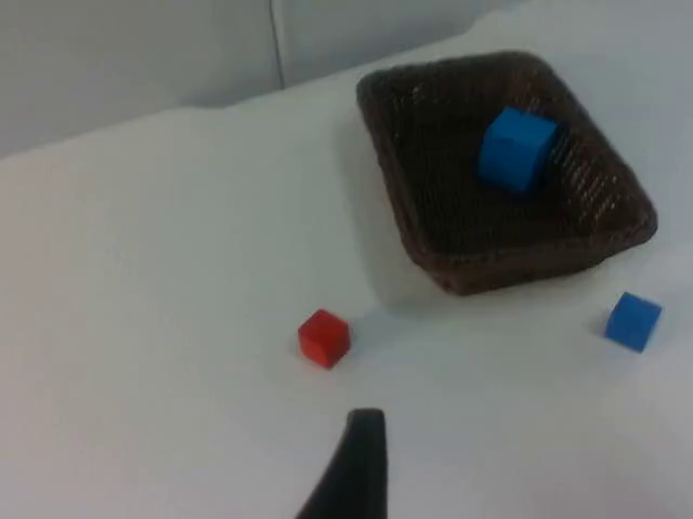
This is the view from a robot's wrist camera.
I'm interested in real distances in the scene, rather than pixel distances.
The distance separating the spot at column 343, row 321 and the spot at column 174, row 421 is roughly 14 cm.
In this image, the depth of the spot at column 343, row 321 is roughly 49 cm.
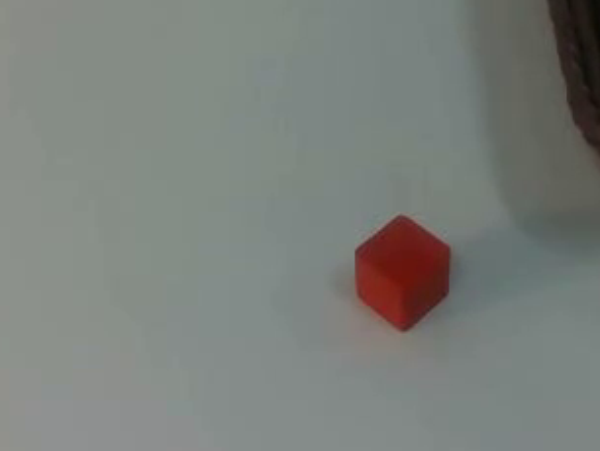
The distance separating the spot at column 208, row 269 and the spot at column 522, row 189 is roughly 14 cm.
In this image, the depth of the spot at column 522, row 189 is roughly 53 cm.
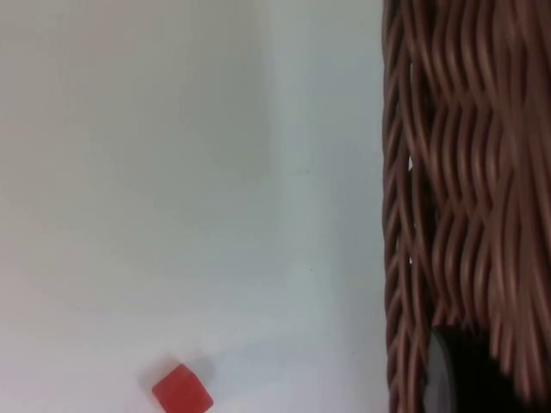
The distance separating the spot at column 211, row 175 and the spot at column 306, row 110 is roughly 10 cm.
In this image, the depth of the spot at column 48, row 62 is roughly 36 cm.
